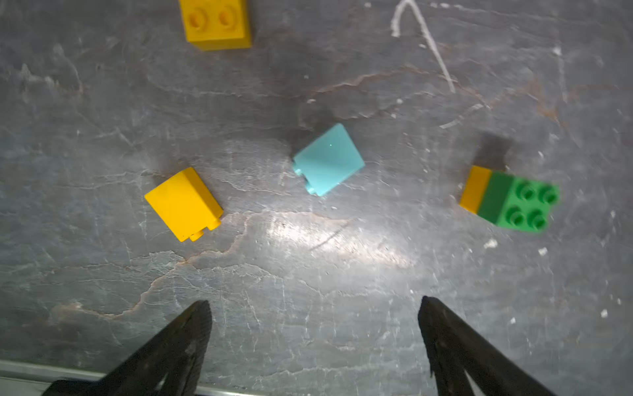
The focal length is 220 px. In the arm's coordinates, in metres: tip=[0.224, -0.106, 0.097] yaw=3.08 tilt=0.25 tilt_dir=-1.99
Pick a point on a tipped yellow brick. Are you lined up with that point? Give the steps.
Tipped yellow brick: at (183, 204)
Going straight down, the gripper lands at: (306, 229)
Gap right in the picture ≈ -0.084 m
Gap up in the picture ≈ 0.027 m
Picture right, in the arm's axes = (cos(yaw), sin(yaw)) = (cos(3.08), sin(3.08)) = (-0.998, 0.062)
Picture up, in the arm's axes = (-sin(yaw), cos(yaw)) = (-0.062, -0.998)
Move = gap right * picture right + gap up * picture up = -0.084 * (-0.998, 0.062) + 0.027 * (-0.062, -0.998) = (0.082, -0.032) m
Goal = tip + move = (0.224, -0.106) + (0.082, -0.032) = (0.306, -0.138) m
Length of the move = sqrt(0.082^2 + (-0.032)^2) = 0.088 m
Lined up (within 0.02 m)? 0.088 >= 0.02, so no
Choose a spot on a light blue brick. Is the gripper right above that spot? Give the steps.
Light blue brick: at (329, 159)
Going straight down, the gripper lands at: (306, 229)
Gap right in the picture ≈ 0.016 m
Gap up in the picture ≈ 0.054 m
Picture right, in the arm's axes = (cos(yaw), sin(yaw)) = (cos(3.08), sin(3.08)) = (-0.998, 0.062)
Picture up, in the arm's axes = (-sin(yaw), cos(yaw)) = (-0.062, -0.998)
Move = gap right * picture right + gap up * picture up = 0.016 * (-0.998, 0.062) + 0.054 * (-0.062, -0.998) = (-0.019, -0.053) m
Goal = tip + move = (0.224, -0.106) + (-0.019, -0.053) = (0.205, -0.159) m
Length of the move = sqrt((-0.019)^2 + (-0.053)^2) = 0.056 m
Lined up (within 0.02 m)? 0.056 >= 0.02, so no
